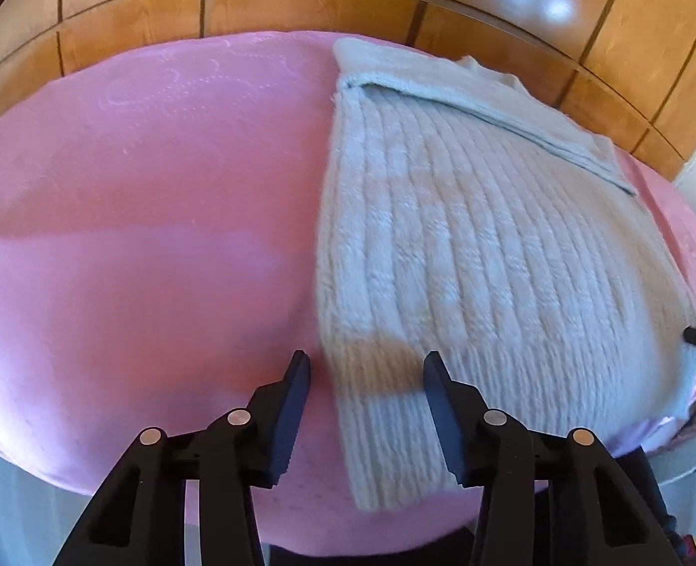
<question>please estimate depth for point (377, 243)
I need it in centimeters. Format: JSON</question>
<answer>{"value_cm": 15.4}</answer>
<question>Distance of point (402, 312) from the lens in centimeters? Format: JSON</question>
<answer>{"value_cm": 13.8}</answer>
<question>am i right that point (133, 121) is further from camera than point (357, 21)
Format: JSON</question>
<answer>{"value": false}</answer>
